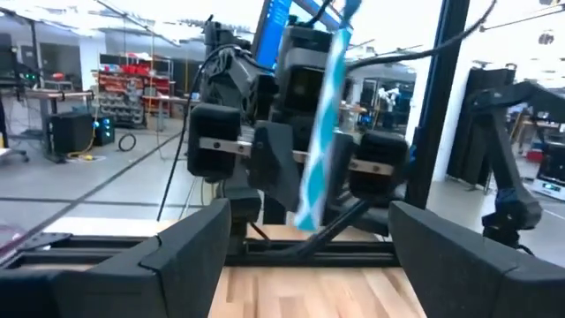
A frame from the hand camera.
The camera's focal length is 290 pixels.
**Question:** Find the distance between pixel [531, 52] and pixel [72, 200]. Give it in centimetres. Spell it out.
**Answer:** five hundred fifty-three centimetres

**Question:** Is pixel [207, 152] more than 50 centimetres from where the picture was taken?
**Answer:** no

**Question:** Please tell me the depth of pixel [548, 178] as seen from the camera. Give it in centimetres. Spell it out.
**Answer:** three hundred eighty-four centimetres

